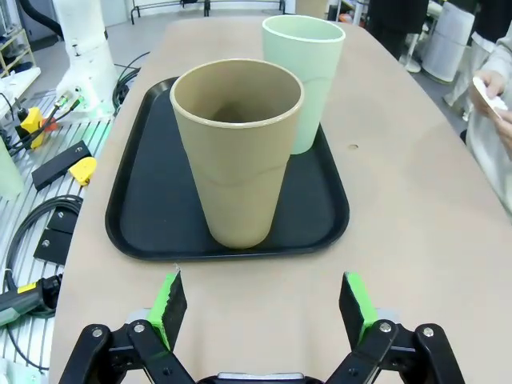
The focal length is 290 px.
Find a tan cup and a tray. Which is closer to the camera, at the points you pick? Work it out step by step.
Tan cup: pixel (237, 107), depth ≈ 22.7 cm
Tray: pixel (155, 222), depth ≈ 29.3 cm
Comparison: 22.7 < 29.3
Closer to the camera: tan cup
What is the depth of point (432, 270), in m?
0.270
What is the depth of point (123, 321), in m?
0.229
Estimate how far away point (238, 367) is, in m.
0.212
